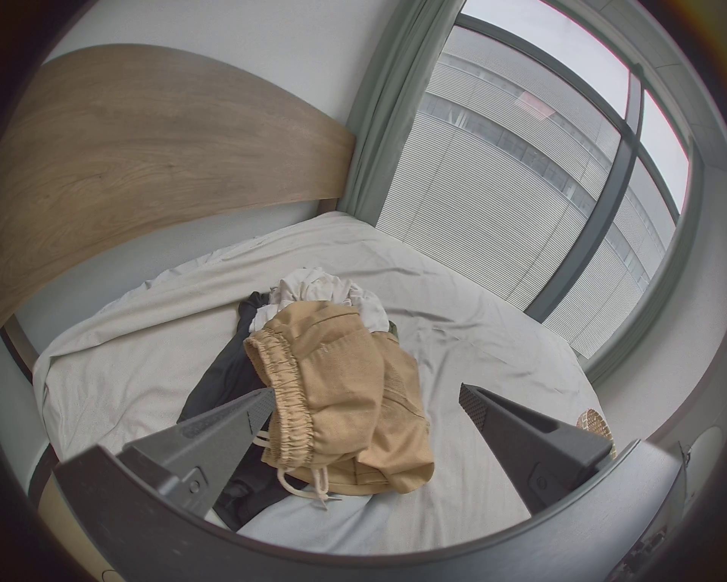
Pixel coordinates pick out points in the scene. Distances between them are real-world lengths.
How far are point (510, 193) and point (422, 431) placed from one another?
1.37 m

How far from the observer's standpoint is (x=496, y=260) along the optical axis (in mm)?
1162

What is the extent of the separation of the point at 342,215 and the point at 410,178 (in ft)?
1.62

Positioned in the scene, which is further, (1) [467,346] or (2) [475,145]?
(2) [475,145]

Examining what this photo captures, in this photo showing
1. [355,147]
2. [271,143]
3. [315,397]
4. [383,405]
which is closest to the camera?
[315,397]

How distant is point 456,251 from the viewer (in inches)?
48.24

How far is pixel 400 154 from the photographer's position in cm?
96.4

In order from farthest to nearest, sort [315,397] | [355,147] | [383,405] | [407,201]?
[407,201], [355,147], [383,405], [315,397]

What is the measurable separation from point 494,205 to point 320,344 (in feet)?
4.42

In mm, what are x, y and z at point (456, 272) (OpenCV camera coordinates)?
(587, -115, 1153)

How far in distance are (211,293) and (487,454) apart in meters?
0.67

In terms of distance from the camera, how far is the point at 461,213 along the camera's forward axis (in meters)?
1.12

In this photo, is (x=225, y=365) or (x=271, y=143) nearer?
(x=225, y=365)

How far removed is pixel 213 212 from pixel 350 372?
0.55m

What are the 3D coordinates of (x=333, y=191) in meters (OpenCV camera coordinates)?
(-0.164, -0.566, 1.042)

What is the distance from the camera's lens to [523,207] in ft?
3.18

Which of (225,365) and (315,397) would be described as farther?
(225,365)

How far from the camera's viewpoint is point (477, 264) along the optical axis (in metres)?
1.21

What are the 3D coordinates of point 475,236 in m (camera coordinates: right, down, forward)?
(0.732, -0.357, 1.147)

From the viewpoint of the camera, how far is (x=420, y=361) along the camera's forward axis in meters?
0.44

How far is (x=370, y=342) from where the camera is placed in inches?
8.73

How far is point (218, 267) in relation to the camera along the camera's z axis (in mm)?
414

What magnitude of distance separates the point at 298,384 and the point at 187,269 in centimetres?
47.2
